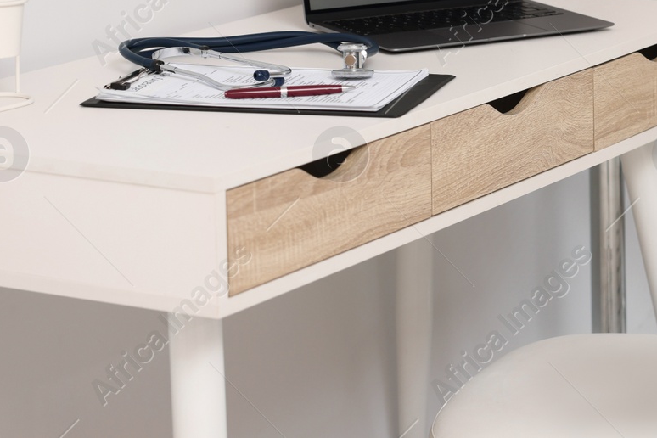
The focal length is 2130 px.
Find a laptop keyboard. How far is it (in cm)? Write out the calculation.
Position in the image: (442, 17)
Opposite edges: (328, 25), (562, 12)
Size in the image = sqrt((562 - 328)**2 + (25 - 12)**2) = 234 px
Actual size ~ 23.4 cm
Depth = focal length * actual size / size in the image = 2130 * 23.4 / 234 = 213.0 cm
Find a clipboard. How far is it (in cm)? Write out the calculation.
Position in the image: (248, 105)
Opposite edges: (82, 105), (452, 78)
Size in the image = sqrt((452 - 82)**2 + (105 - 78)**2) = 371 px
Actual size ~ 30.9 cm
Depth = focal length * actual size / size in the image = 2130 * 30.9 / 371 = 177.4 cm
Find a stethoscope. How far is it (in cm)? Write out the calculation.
Position in the image: (237, 46)
Opposite edges: (120, 54), (379, 46)
Size in the image = sqrt((379 - 120)**2 + (54 - 46)**2) = 259 px
Actual size ~ 23.4 cm
Depth = focal length * actual size / size in the image = 2130 * 23.4 / 259 = 192.4 cm
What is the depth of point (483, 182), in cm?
182.7
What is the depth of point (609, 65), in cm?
199.6
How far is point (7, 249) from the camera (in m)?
1.624
